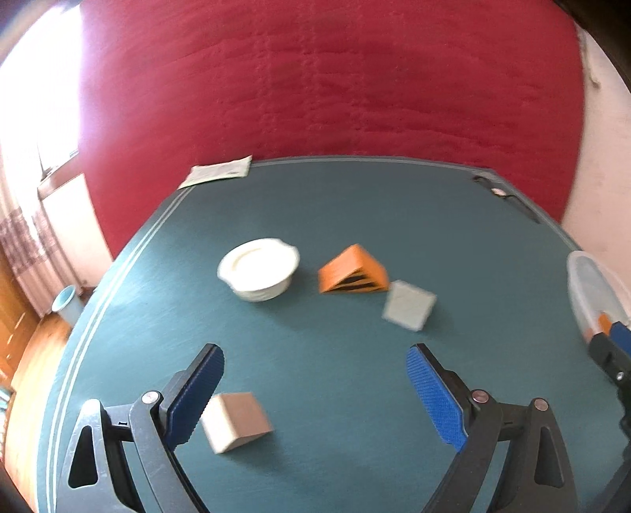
Q: Does the spot at pixel [152, 148] fall at a range of less than 20 cm from the camera?
A: No.
Q: Does the spot at pixel [299, 411] fall at a range of less than 26 cm from the camera?
A: Yes.
Q: Does the spot at pixel [210, 122] fall at a range of less than 20 cm from the camera?
A: No.
Q: Does the spot at pixel [435, 311] fall at a range of less than 10 cm from the camera?
A: No.
Q: Does the spot at pixel [403, 148] fall at a range of less than 100 cm from the camera?
A: Yes.
Q: Does the spot at pixel [411, 140] fall at a range of less than 80 cm from the camera?
A: Yes.
Q: Depth estimate for the spot at pixel [151, 106], please. Answer in cm.
A: 37.6
Q: Measure how far the spot at pixel [151, 106] and the spot at pixel [411, 140] are from each other. Answer in cm.
A: 64.4
